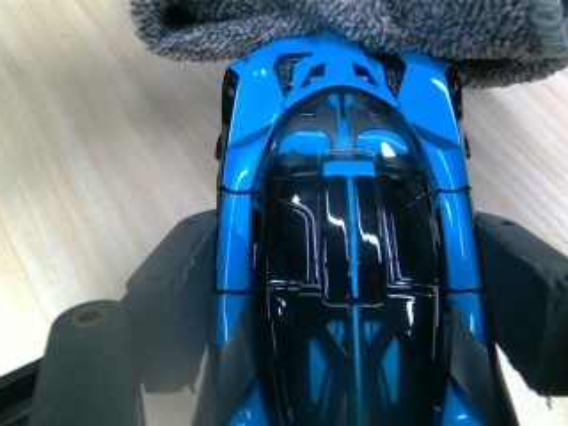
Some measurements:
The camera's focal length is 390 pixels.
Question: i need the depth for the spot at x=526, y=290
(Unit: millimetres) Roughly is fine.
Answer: about 66 mm

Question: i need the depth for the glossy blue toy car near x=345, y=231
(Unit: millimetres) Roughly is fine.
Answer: about 76 mm

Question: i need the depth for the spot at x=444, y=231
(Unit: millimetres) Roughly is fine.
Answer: about 80 mm

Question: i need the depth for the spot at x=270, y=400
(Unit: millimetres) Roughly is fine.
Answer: about 74 mm

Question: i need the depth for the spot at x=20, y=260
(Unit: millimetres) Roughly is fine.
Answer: about 169 mm

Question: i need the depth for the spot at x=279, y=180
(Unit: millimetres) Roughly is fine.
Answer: about 84 mm

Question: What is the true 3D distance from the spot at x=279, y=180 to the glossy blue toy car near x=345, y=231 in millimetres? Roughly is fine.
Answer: about 19 mm

